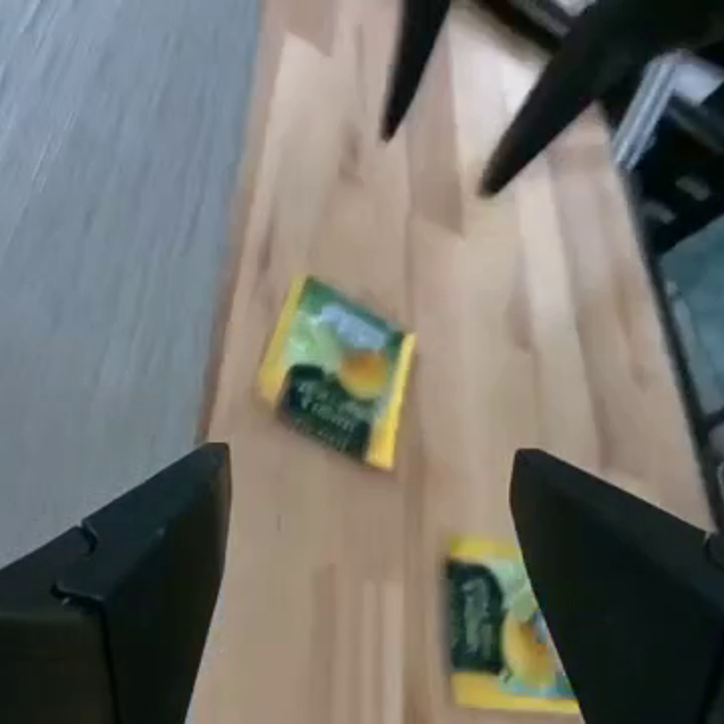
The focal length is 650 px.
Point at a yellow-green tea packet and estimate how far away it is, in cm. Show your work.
Position in the image: (336, 360)
Edges: (274, 338), (400, 401)
Apparent span = √((400 − 274)² + (401 − 338)²) = 141 px
Physical span ≈ 6.5 cm
Distance = focal length × physical span / apparent span = 650 × 6.5 / 141 = 30.0 cm
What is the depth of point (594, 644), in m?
0.082
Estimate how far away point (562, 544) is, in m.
0.089
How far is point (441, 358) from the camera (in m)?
0.333
